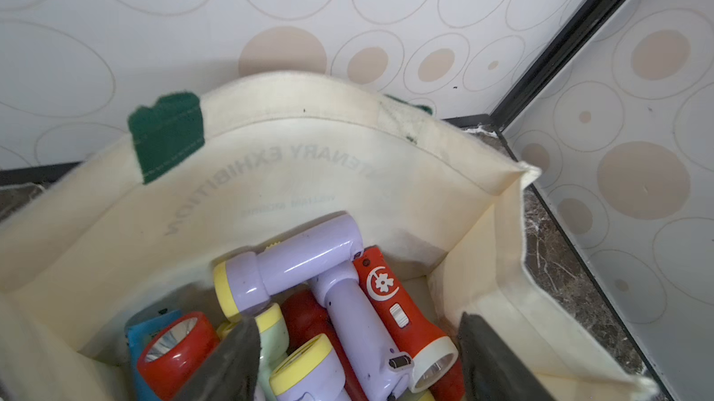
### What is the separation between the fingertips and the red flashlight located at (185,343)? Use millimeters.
About 161 mm.

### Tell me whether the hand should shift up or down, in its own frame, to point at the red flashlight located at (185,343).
Down.

